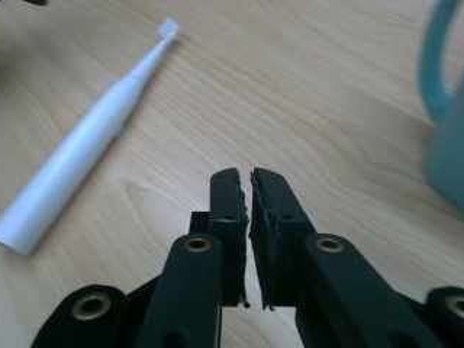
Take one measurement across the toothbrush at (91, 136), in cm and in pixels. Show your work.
Actual size ≈ 2.4 cm
Opposite edges: (77, 125), (105, 147)
Apparent size = √((105 - 77)² + (147 - 125)²) = 36 px
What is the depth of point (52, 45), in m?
0.316
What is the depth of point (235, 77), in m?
0.260
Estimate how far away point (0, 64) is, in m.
0.306
